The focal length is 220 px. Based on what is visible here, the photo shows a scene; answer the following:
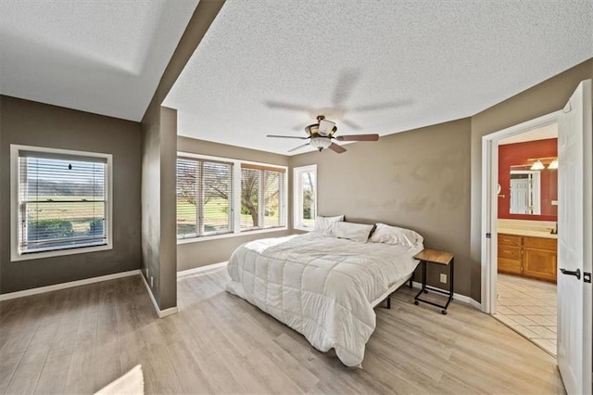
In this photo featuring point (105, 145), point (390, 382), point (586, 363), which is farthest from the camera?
point (105, 145)

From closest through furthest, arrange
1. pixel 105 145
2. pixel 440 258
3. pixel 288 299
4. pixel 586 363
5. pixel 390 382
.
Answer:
1. pixel 586 363
2. pixel 390 382
3. pixel 288 299
4. pixel 440 258
5. pixel 105 145

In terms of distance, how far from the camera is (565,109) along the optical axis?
164cm

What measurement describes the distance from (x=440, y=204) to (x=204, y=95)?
11.7 feet

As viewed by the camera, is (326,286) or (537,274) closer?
(326,286)

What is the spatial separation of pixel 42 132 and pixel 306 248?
13.7 ft

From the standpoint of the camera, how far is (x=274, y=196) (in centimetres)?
554

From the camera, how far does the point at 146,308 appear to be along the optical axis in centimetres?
276

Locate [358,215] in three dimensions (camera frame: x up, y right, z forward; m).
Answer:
(-0.36, 1.24, 4.33)

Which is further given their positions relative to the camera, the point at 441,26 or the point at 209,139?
the point at 209,139

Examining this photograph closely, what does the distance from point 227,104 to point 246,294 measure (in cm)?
247

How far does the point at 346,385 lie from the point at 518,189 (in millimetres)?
4943

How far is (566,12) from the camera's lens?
133 cm

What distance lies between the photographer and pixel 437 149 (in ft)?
10.8

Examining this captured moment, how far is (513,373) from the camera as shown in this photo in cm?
176

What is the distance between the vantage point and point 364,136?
2652 mm

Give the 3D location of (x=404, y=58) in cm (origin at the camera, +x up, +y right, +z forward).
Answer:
(114, 89, 178)

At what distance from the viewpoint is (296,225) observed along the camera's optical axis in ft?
18.5

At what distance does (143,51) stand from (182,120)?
4.01ft

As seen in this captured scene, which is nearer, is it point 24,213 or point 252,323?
point 252,323

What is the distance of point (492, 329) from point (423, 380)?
1.31 metres

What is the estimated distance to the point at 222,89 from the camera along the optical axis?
7.49ft

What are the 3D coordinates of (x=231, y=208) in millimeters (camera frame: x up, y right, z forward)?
(-231, -1419, 4680)
